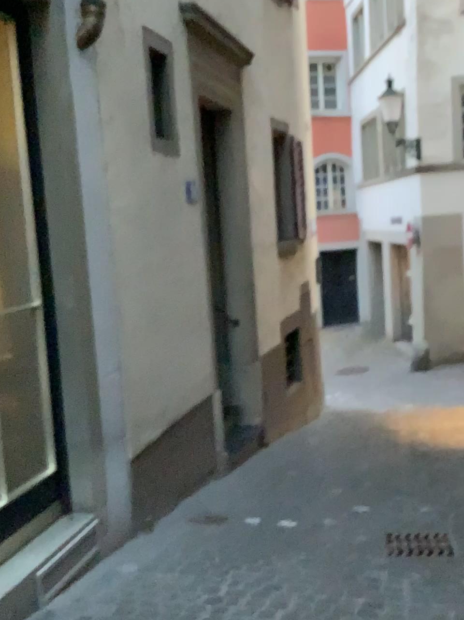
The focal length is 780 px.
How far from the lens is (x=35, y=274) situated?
406 cm

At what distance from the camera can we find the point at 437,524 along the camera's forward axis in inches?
178

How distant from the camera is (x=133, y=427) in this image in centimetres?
465

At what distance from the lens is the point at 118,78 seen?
14.6 feet

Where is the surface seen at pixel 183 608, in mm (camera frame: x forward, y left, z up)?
(3422, 206, -1286)

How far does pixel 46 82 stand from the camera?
3.87m

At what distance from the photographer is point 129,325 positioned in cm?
449

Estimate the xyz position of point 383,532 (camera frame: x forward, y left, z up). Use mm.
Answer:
(4430, -859, -1259)

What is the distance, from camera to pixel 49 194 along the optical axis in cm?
394

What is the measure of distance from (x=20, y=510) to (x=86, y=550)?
0.45 meters

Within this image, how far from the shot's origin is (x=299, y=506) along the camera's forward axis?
4.94m

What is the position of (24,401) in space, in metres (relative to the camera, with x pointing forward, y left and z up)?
(3.82, 1.00, -0.44)

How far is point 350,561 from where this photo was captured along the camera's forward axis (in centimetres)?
399

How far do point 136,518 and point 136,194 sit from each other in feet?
6.12
